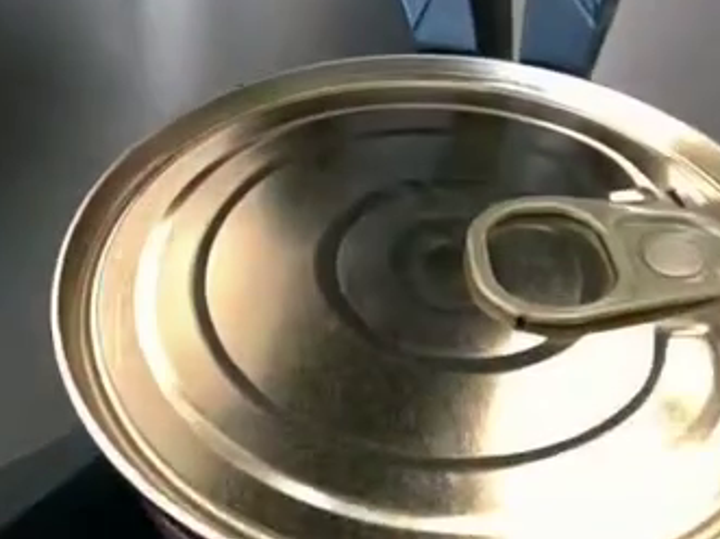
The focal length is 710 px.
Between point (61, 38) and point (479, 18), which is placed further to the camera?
point (61, 38)

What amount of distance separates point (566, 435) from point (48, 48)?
20.6cm

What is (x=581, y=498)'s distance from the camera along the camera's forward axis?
6.5 centimetres

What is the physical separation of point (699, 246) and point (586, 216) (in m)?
0.013

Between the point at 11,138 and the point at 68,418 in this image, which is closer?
the point at 68,418

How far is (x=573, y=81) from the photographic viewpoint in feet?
0.337

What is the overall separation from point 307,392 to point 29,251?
0.344ft

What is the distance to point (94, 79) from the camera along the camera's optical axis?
0.206 metres

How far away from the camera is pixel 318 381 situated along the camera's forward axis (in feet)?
0.241

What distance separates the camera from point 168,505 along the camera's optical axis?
0.063 m

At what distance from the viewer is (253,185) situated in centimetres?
9.3

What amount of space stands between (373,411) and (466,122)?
0.157 ft

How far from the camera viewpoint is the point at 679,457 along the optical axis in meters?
0.068

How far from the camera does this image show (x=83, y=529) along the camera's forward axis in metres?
0.081

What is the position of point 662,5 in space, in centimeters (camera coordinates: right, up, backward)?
(10.7, 9.4, -25.5)

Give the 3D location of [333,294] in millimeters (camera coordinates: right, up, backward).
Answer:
(-3, -3, -81)

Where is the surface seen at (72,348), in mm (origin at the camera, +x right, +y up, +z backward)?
(-31, -9, -76)

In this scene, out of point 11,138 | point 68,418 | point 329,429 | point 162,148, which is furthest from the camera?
point 11,138

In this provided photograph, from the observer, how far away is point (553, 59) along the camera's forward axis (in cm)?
11.0

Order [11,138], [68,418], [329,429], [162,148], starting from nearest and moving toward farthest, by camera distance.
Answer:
[329,429] → [162,148] → [68,418] → [11,138]

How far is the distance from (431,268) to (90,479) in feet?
0.157

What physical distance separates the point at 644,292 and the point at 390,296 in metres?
0.028
